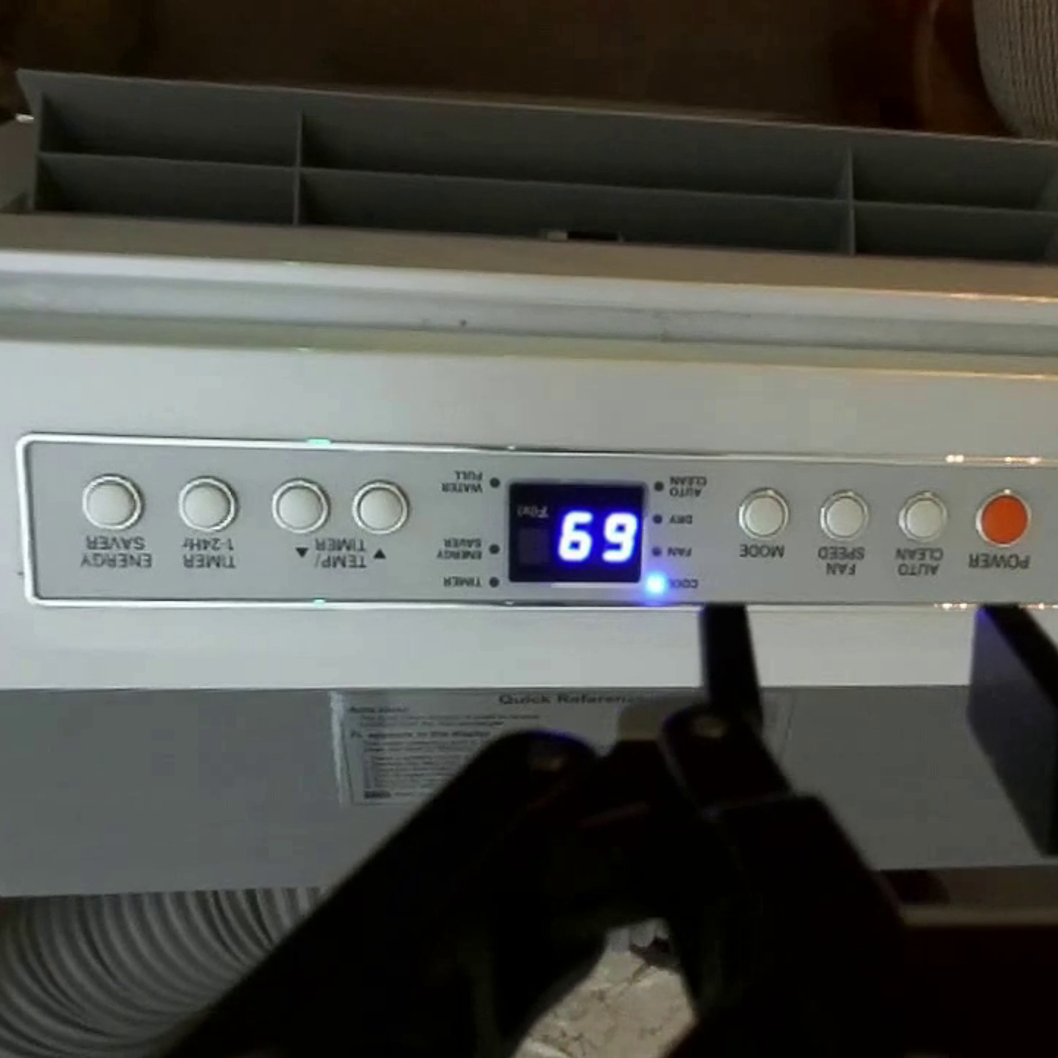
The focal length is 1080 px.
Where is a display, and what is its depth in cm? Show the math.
Location: (573, 516)
Opposite edges: (509, 532), (641, 532)
Span in pixels = 641 - 509 = 132 px
Actual span ≈ 4.0 cm
Distance = focal length × actual span / span in pixels = 1080 × 4.0 / 132 = 32.7 cm
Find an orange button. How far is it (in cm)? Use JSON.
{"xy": [1004, 512], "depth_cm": 34.0}
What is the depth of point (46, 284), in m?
0.296
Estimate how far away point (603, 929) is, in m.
0.121
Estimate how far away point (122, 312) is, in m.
0.303
